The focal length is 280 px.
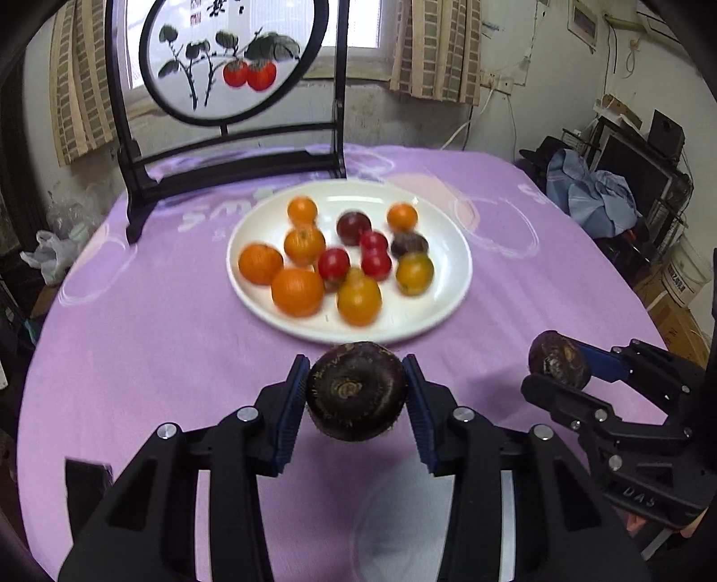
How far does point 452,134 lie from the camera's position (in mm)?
977

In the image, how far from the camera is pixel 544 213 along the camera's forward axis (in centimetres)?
39.9

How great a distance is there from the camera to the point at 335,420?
0.311 ft

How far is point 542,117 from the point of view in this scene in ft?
2.950

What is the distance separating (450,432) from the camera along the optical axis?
0.238ft

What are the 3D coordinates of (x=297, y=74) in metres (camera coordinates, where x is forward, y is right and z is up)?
(0.252, -0.069, 0.270)

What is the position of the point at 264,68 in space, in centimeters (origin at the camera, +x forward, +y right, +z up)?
(24.6, -11.3, 28.5)

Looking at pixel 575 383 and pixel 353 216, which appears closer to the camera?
pixel 575 383

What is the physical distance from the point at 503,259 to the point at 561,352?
224mm

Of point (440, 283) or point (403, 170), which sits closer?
point (440, 283)

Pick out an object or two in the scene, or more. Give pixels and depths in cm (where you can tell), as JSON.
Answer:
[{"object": "round painted screen", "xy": [224, 63]}, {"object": "dark brown wrinkled fruit", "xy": [356, 391], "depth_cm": 9.9}, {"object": "white plate", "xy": [442, 309], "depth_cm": 22.4}]

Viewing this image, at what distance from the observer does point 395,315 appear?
0.816 feet

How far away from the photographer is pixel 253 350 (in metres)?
0.224

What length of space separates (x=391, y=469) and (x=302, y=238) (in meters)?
0.221

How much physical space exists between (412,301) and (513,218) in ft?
0.857

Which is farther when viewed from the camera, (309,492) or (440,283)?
(440,283)

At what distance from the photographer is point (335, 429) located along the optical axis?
0.313 ft

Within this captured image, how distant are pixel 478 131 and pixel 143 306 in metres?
1.288
